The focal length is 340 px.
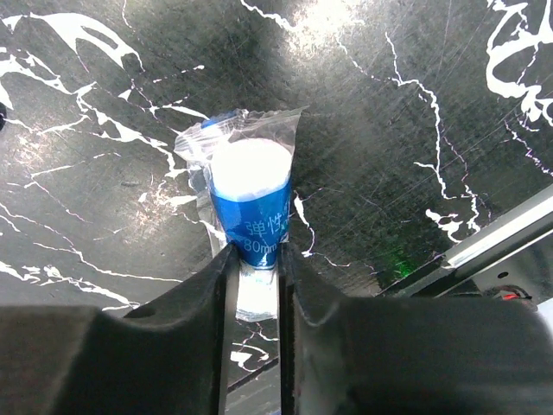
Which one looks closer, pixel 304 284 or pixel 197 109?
pixel 304 284

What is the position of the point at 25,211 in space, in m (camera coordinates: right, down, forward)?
(-0.111, 0.000, 0.149)

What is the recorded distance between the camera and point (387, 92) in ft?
0.43

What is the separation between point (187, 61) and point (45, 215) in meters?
0.10

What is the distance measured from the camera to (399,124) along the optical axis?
0.14 meters

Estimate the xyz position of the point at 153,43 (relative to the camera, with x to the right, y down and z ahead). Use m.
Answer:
(-0.041, -0.055, 0.112)

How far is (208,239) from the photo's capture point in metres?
0.17

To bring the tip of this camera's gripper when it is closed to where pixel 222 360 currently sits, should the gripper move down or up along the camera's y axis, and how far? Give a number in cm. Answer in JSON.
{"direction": "down", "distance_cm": 1.8}

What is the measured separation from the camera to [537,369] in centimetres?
3.0

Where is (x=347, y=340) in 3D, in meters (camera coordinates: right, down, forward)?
(0.007, 0.012, 0.032)

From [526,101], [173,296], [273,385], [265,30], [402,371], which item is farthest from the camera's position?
[273,385]

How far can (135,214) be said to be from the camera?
15.6cm

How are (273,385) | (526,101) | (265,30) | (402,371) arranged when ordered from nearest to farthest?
(402,371) → (265,30) → (526,101) → (273,385)

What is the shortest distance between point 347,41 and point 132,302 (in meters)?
0.17

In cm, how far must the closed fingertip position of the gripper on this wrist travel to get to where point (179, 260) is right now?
5.2

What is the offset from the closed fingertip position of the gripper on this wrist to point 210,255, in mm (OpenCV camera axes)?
(-27, 6, 27)

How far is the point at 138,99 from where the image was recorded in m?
0.12

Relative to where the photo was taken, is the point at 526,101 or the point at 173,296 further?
the point at 526,101

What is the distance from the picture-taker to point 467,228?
0.18 metres

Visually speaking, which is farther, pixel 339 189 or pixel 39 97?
pixel 339 189

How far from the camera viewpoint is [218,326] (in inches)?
2.90

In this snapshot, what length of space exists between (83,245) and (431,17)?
0.578 ft

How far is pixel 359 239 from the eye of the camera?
7.09 inches

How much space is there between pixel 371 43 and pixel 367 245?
0.335 feet

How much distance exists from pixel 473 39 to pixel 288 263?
0.10m

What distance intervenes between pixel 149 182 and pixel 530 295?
9.70 inches

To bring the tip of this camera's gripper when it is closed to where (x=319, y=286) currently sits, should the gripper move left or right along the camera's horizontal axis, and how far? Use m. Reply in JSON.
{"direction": "right", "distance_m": 0.020}
